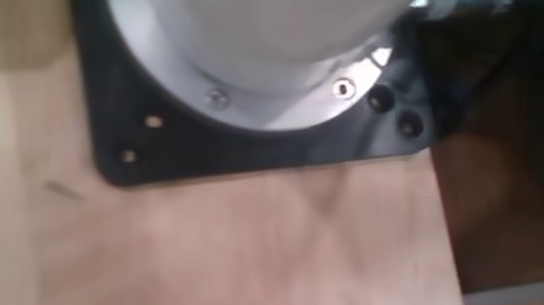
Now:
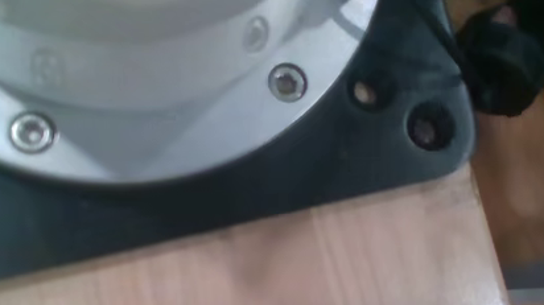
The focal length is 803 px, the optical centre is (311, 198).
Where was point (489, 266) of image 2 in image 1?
[438, 206]
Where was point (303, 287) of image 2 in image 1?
[339, 205]
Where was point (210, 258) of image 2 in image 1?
[291, 183]
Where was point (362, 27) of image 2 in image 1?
[382, 64]
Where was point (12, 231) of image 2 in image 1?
[192, 154]
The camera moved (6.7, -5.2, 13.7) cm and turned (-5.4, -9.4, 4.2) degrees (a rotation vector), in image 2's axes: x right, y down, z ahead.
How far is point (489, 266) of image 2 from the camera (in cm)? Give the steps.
In image 1: (438, 206)
Lens distortion: small
Corrected for the turn = (438, 206) rotated by (5.4, 9.4, -4.2) degrees = (576, 114)
Parallax in y = 114 − 266 = -152 px
Pixels from centre = 114 − 198 = -84 px
Depth = (focal length × move down − pixels from centre × move ahead) ÷ parallax = (803 × (-5.2) − (-84) × 13.7) ÷ (-152) = (-4175.6 − (-1150.8)) ÷ (-152) = -3024.8 ÷ (-152) = 19.9 cm
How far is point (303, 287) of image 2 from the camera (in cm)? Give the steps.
In image 1: (339, 205)
Lens distortion: small
Corrected for the turn = (339, 205) rotated by (5.4, 9.4, -4.2) degrees = (471, 121)
Parallax in x = 471 − 303 = 168 px
Pixels from centre = 471 − 311 = 160 px
Depth = (focal length × move right − pixels from centre × move ahead) ÷ parallax = (803 × 6.7 − 160 × 13.7) ÷ 168 = (5380.1 − 2192) ÷ 168 = 3188.1 ÷ 168 = 19.0 cm
